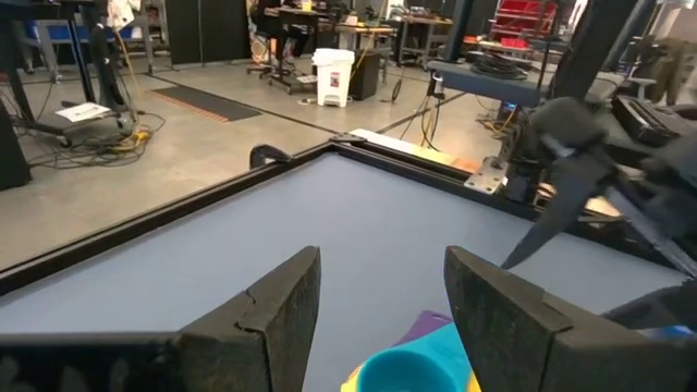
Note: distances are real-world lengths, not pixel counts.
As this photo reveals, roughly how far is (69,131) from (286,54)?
9.759 feet

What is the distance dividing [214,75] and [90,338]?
5.892 m

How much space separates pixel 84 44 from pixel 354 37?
311.0 centimetres

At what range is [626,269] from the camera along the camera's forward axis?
472 mm

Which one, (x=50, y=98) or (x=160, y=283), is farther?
(x=50, y=98)

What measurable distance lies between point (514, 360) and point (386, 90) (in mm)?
5508

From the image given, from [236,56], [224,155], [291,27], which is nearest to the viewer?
[224,155]

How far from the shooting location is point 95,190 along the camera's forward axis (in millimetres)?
2173

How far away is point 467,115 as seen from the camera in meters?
4.294

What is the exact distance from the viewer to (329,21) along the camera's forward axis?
4722 mm

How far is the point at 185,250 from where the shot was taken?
426mm

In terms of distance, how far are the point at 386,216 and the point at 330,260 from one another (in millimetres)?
138

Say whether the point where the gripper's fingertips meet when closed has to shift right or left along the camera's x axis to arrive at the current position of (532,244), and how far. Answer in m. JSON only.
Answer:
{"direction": "right", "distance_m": 0.107}

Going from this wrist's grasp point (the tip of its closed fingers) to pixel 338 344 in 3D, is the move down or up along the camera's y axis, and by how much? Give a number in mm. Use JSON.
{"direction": "down", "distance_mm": 116}

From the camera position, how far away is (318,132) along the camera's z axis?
11.368 ft

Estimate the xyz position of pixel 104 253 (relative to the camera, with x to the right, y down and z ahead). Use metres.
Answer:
(-0.291, 0.063, 0.411)

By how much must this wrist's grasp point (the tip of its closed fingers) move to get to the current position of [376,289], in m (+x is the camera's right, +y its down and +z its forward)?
(0.018, 0.082, 0.288)

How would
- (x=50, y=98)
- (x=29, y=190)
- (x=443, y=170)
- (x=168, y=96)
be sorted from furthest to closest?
(x=168, y=96) > (x=50, y=98) > (x=29, y=190) > (x=443, y=170)

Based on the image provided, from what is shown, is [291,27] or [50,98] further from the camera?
[291,27]

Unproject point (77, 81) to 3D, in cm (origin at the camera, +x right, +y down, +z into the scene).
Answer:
(-295.7, -127.9, 377.2)

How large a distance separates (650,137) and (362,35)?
15.304 feet

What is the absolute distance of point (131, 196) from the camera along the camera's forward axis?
2.146 metres

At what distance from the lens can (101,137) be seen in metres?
2.846

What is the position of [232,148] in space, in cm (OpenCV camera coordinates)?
(-99.5, -42.5, 294.6)

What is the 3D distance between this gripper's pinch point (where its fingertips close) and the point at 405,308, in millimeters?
286

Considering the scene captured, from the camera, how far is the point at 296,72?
5.070 metres
